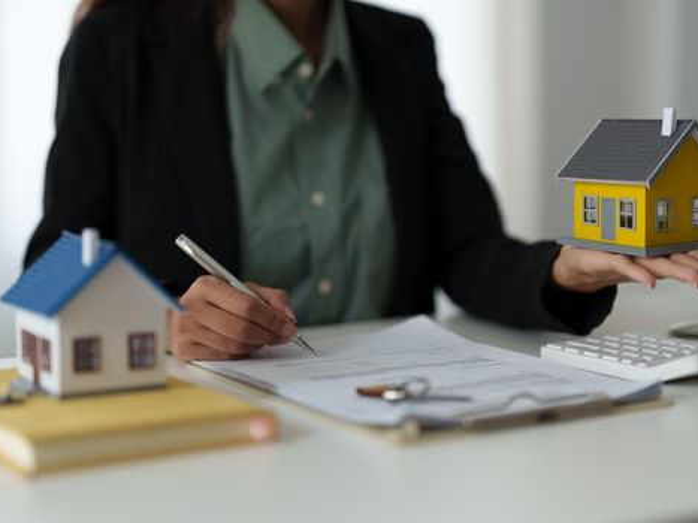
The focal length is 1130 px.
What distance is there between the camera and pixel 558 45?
3.18 metres

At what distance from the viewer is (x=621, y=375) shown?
95 centimetres

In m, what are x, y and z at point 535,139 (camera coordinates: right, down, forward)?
(0.52, -0.34, 3.15)

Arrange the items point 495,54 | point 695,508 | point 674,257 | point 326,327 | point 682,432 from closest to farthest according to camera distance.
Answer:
point 695,508 < point 682,432 < point 674,257 < point 326,327 < point 495,54

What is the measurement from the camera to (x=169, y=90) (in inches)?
57.9

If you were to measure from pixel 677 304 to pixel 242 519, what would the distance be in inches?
37.6

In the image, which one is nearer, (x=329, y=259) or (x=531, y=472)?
(x=531, y=472)

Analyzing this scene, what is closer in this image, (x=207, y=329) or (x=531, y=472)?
(x=531, y=472)

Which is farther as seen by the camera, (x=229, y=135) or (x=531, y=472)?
(x=229, y=135)

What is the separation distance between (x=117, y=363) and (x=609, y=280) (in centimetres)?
54

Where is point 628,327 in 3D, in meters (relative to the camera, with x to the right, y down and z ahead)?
(0.32, 0.08, 1.28)

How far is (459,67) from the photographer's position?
3.02 m

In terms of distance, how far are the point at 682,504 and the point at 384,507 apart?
0.56ft

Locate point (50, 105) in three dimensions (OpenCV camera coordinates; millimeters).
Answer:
(-640, -334, 2434)

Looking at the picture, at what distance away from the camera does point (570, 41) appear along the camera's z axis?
10.5 ft

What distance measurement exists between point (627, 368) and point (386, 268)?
2.20ft

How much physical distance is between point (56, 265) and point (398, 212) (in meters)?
0.80

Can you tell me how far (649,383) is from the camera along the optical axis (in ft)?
2.95

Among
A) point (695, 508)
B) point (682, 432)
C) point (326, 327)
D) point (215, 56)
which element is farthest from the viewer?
point (215, 56)

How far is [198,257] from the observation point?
100 centimetres

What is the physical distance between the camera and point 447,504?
656 millimetres

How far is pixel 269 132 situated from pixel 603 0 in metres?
2.00

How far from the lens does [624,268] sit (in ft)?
3.29
